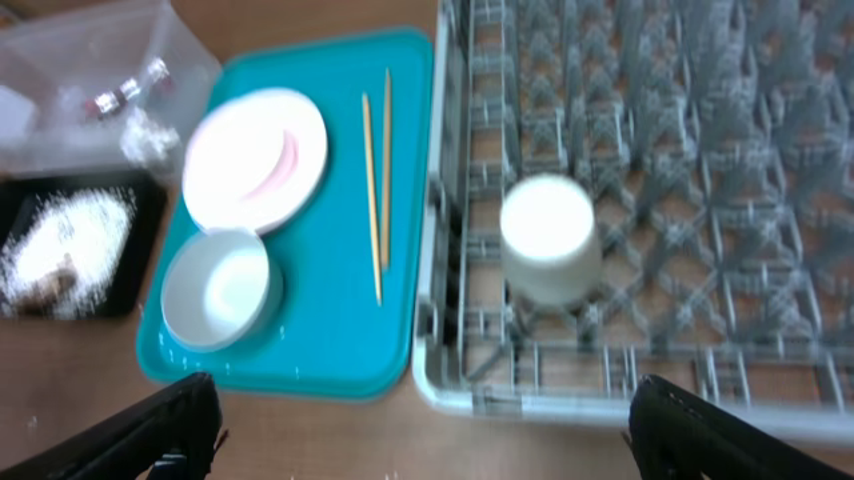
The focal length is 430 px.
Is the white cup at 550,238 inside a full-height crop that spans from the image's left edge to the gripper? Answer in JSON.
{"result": "no"}
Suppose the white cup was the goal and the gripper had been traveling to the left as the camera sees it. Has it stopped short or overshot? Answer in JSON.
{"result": "overshot"}
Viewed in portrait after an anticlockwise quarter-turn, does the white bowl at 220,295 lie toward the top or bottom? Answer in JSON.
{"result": "bottom"}
